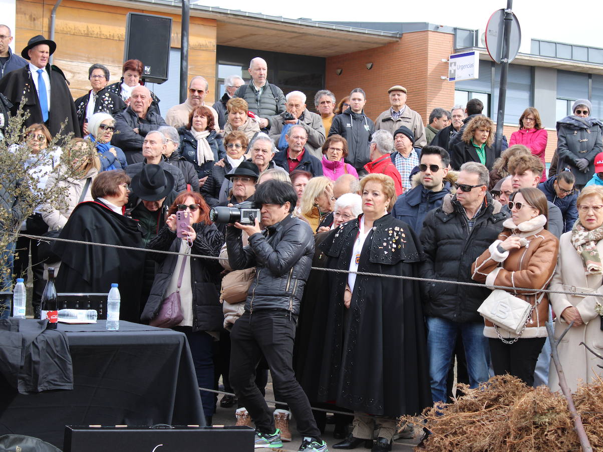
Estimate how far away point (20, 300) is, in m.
4.961
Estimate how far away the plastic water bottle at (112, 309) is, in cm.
493.8
